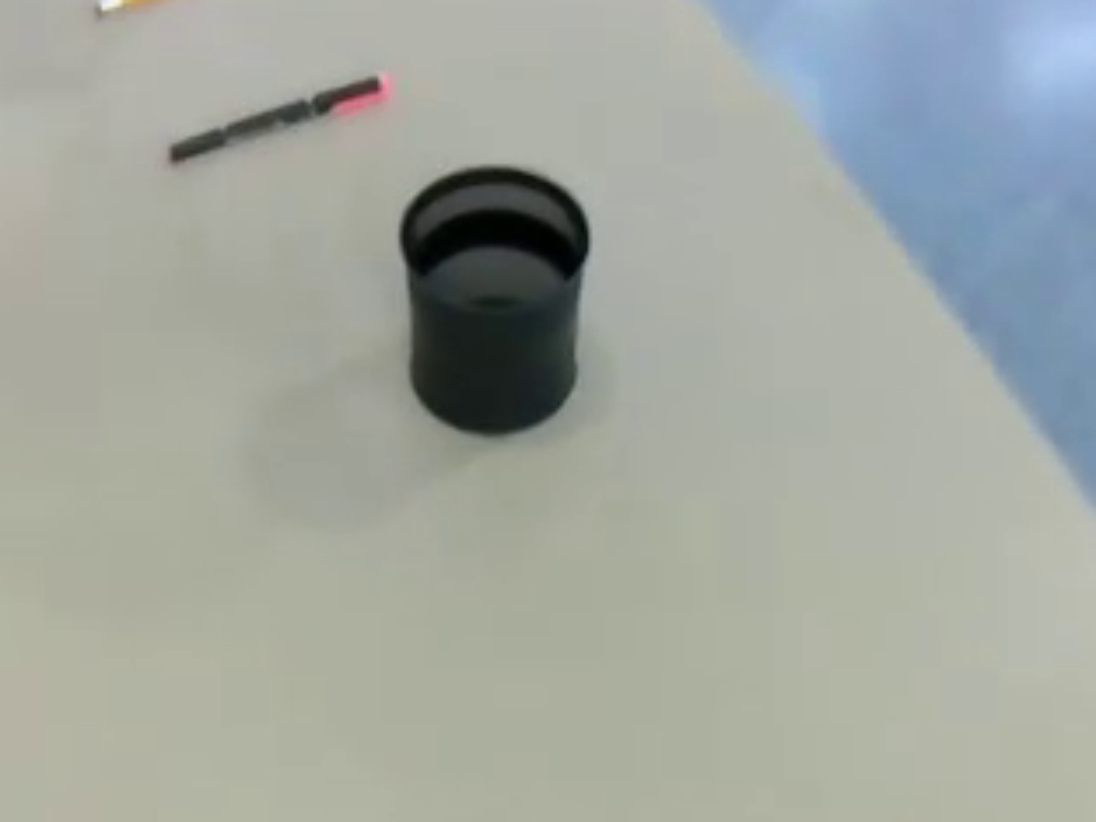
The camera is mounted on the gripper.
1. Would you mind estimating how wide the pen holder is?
7.2 cm
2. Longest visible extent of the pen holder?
12.3 cm
